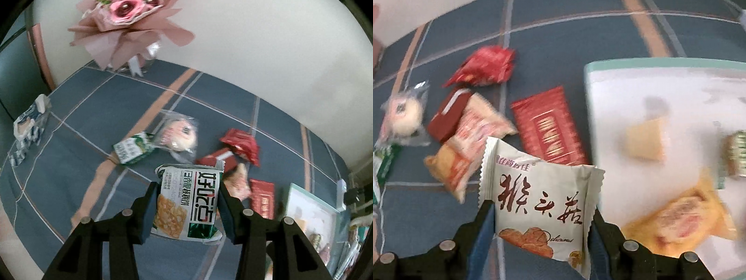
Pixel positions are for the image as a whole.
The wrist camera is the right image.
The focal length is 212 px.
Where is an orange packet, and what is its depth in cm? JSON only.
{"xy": [684, 216], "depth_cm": 12.0}
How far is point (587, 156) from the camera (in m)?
0.199
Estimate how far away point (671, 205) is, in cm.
13.5
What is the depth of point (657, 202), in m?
0.166
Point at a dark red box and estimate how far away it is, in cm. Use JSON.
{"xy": [448, 115], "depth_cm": 23.5}
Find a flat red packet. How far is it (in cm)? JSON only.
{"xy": [549, 127], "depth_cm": 21.0}
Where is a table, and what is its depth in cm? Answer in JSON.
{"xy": [566, 9], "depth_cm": 27.4}
